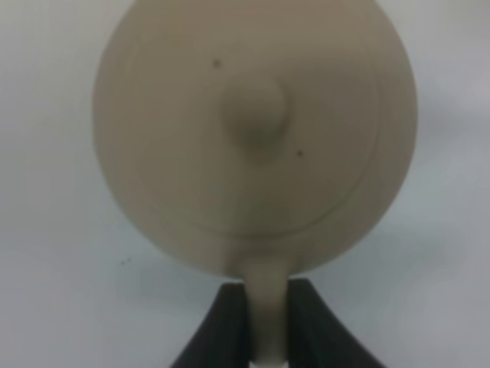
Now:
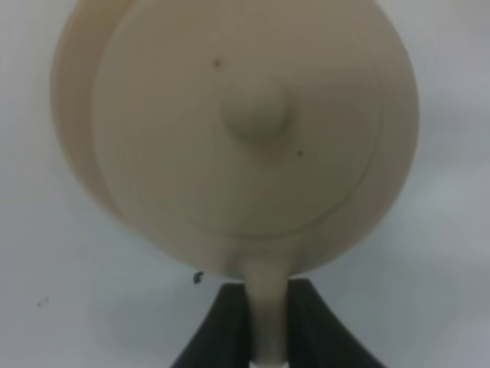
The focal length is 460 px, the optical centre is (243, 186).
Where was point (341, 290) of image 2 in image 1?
[343, 279]
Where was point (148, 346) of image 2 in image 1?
[192, 303]
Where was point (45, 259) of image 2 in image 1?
[128, 227]
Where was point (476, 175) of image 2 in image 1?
[456, 205]
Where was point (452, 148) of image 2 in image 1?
[442, 182]
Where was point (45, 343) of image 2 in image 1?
[116, 291]
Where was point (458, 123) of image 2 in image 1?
[449, 164]
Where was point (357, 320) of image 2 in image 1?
[350, 304]
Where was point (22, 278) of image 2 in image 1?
[109, 239]
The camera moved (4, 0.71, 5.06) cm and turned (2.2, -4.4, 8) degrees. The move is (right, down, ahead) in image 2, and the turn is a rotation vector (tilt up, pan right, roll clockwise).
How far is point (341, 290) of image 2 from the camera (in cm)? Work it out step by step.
Match in image 1: (343, 279)
Lens distortion: small
Without the rotation = (343, 279) rotated by (-2.2, 4.4, -8) degrees = (395, 282)
Disparity in x = 395 − 341 = 54 px
Pixels from centre = 395 − 243 = 152 px
Depth = (focal length × move right − pixels from centre × move ahead) / disparity = (460 × 4 − 152 × 5.06) / 54 = (1840 − 769.12) / 54 = 1070.88 / 54 = 19.8 cm
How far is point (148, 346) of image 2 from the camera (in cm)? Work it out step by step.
Match in image 1: (192, 303)
Lens distortion: small
Without the rotation = (192, 303) rotated by (-2.2, 4.4, -8) degrees = (245, 325)
Disparity in x = 245 − 148 = 97 px
Pixels from centre = 245 − 243 = 2 px
Depth = (focal length × move right − pixels from centre × move ahead) / disparity = (460 × 4 − 2 × 5.06) / 97 = (1840 − 10.12) / 97 = 1829.88 / 97 = 18.9 cm
